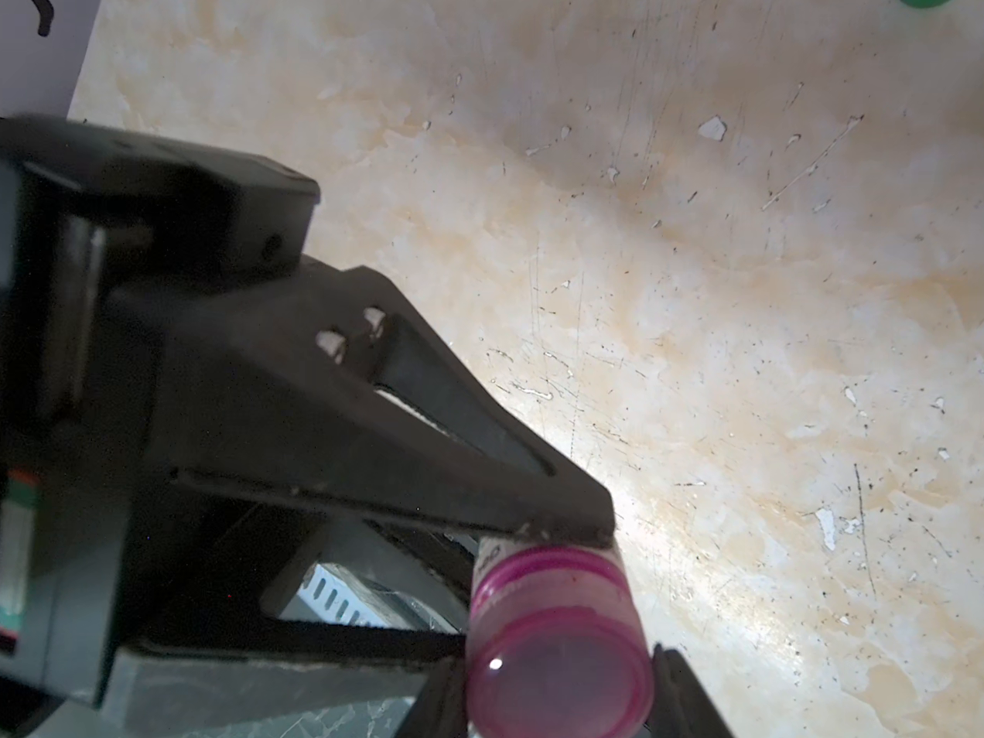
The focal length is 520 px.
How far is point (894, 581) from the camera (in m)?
0.269
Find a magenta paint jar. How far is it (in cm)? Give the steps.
Pixel: (558, 653)
Opposite edges: (467, 648), (650, 663)
Size in pixels = √((650 − 467)² + (663 − 648)²) = 184 px
Actual size ≈ 3.2 cm
Distance = focal length × actual size ÷ size in pixels = 520 × 3.2 ÷ 184 = 9.0 cm
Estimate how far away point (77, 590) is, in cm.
8.0
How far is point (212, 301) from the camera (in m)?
0.076
